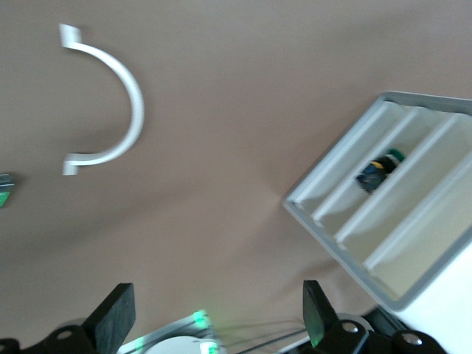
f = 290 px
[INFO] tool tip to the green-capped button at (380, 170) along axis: 11.4 inches
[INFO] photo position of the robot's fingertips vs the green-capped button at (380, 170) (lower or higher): lower
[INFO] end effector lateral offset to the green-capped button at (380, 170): right: 9.2 inches
